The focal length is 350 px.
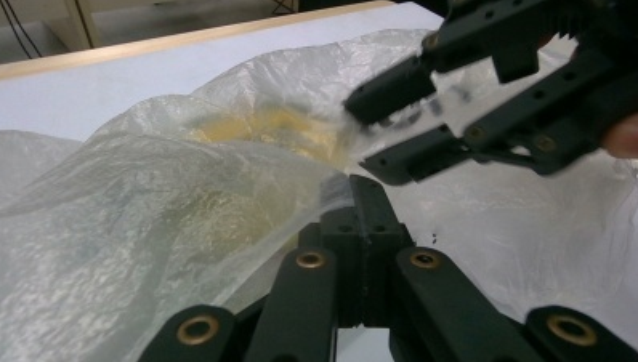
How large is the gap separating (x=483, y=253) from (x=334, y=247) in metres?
0.216

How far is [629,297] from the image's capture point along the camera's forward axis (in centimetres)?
26.3

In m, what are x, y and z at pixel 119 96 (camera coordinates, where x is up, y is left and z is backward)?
(0.077, 0.182, -0.313)

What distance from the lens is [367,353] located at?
198 mm

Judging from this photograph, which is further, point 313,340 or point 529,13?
point 529,13

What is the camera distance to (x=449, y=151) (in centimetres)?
14.1

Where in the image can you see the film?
[215,231]

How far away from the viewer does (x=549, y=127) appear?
123mm

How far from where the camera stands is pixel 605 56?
11.6 cm

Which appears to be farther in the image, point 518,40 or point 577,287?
point 577,287

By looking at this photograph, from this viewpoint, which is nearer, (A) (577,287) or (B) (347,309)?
(B) (347,309)

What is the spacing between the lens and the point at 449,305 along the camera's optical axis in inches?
2.28

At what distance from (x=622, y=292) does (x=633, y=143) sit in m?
0.227

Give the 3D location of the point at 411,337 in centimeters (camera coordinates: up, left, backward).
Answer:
(-3.0, -1.8, -6.7)

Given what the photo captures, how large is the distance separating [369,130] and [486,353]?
0.463 ft

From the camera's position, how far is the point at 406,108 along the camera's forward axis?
177mm

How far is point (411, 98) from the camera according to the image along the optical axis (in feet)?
0.560

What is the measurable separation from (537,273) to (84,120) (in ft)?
1.240
